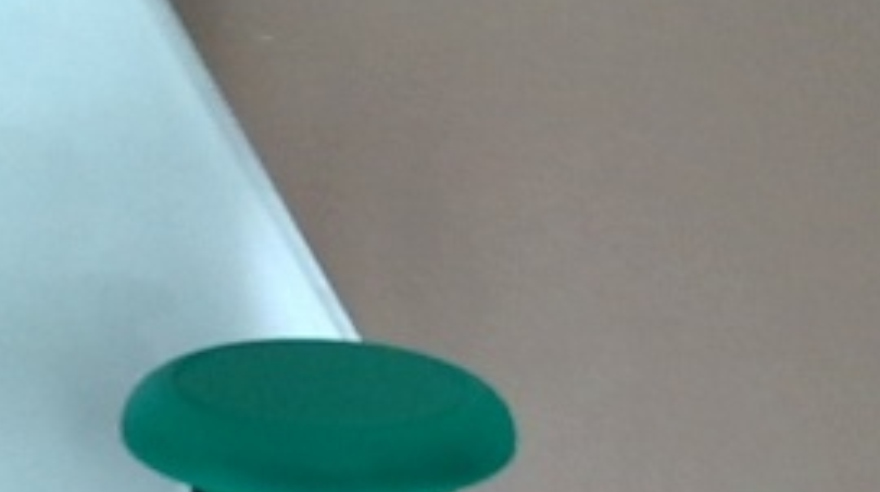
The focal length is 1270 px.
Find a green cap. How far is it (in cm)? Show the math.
Pixel: (321, 444)
Opposite edges: (128, 446), (513, 446)
Span in the image = 513 - 128 = 385 px
Actual span ≈ 3.8 cm
Depth = focal length * actual span / span in the image = 1270 * 3.8 / 385 = 12.5 cm
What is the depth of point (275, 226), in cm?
30.3
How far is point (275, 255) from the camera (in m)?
0.30
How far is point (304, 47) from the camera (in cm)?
35.5
